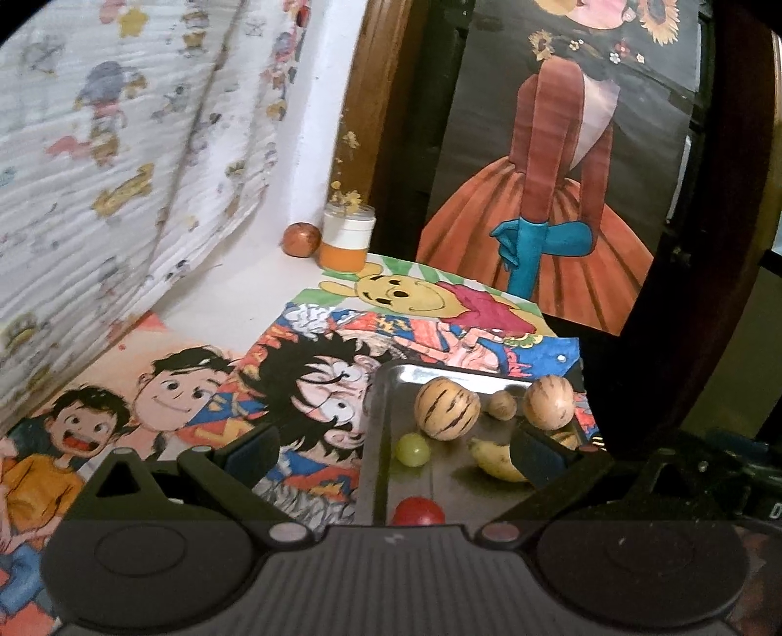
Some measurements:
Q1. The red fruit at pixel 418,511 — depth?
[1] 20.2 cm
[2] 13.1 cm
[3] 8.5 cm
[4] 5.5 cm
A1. 1

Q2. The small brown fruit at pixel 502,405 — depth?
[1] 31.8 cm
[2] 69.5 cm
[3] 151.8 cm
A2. 1

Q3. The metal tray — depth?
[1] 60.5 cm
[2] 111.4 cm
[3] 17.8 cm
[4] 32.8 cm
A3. 4

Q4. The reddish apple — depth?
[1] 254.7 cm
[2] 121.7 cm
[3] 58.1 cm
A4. 3

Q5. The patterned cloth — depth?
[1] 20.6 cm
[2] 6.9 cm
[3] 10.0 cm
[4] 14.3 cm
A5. 1

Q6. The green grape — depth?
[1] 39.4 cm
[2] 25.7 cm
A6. 2

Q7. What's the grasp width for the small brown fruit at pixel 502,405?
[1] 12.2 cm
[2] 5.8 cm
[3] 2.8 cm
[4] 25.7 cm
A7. 3

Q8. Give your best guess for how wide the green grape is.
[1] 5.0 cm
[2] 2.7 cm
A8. 2

